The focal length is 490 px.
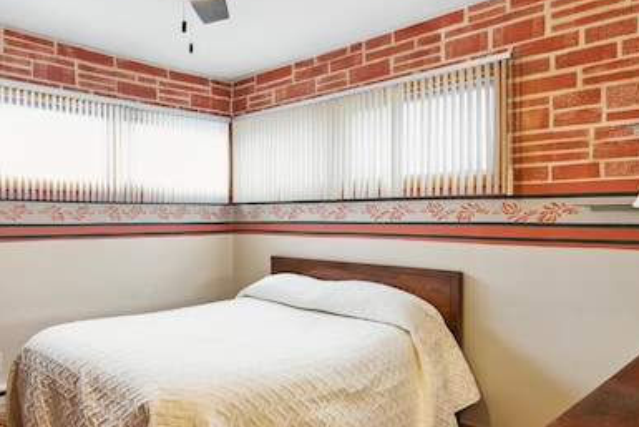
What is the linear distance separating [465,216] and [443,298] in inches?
18.1

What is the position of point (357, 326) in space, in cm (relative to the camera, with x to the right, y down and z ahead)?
(18, 57, 251)

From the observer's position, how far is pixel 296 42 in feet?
10.6

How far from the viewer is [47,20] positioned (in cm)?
262

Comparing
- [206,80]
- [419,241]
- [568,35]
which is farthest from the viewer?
[206,80]

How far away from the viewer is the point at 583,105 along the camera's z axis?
2492 millimetres

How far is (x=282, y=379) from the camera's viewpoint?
1.79m

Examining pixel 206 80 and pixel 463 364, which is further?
pixel 206 80

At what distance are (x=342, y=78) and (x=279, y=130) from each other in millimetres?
613

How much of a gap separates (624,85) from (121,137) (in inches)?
110

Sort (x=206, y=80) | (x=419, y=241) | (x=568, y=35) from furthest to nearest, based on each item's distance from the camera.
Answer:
(x=206, y=80)
(x=419, y=241)
(x=568, y=35)

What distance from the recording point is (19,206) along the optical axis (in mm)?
2693

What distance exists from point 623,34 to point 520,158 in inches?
25.6

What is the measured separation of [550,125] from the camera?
2584 mm

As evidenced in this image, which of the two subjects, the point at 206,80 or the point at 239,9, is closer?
the point at 239,9

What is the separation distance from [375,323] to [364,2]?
5.53ft

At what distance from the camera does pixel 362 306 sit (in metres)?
2.68

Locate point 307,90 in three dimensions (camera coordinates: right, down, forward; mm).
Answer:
(-104, -880, 3558)

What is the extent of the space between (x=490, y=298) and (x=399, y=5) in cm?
163

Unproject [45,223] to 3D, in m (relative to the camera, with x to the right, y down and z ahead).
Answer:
(-1.71, 0.06, 2.81)

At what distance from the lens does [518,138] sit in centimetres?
267

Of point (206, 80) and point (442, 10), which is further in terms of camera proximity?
point (206, 80)

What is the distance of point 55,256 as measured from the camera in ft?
9.36
